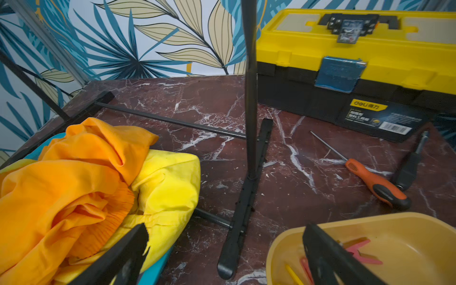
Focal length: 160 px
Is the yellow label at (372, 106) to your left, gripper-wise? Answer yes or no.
No.
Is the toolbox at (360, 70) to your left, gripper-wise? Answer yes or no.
No.
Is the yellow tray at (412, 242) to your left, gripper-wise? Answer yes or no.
No.
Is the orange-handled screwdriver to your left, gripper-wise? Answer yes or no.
No.
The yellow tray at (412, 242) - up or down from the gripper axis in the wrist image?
Down.
